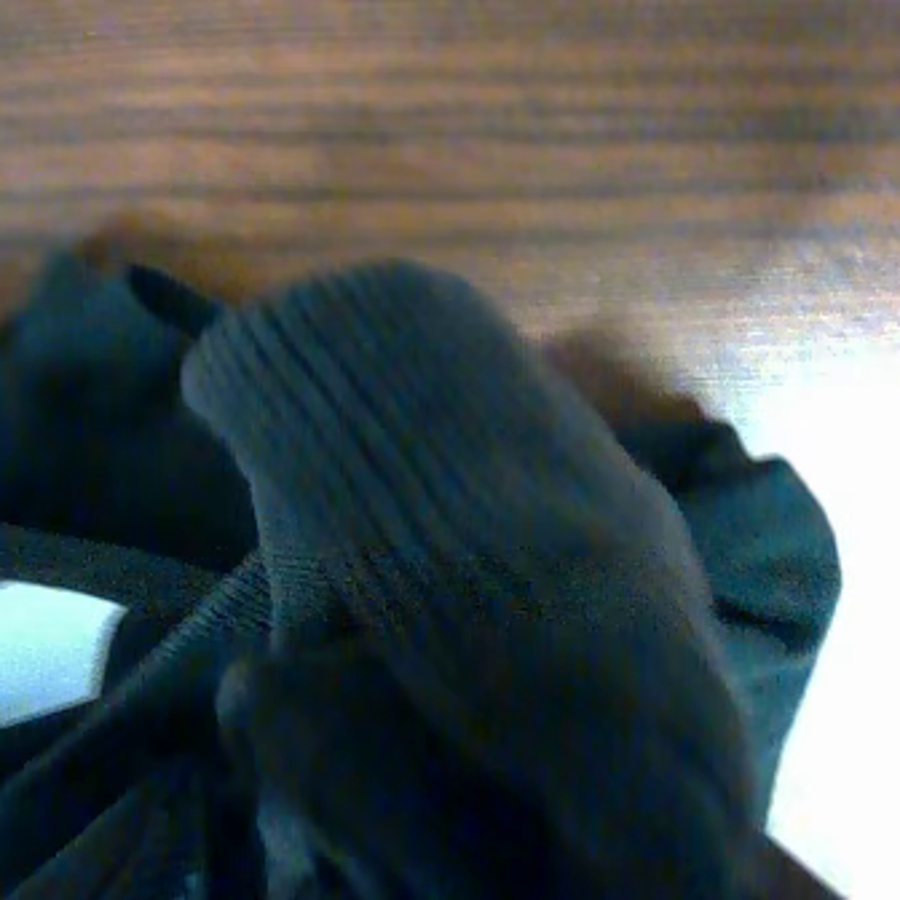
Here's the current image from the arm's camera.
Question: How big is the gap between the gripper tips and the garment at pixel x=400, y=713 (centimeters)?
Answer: My estimate: 2.0 cm.

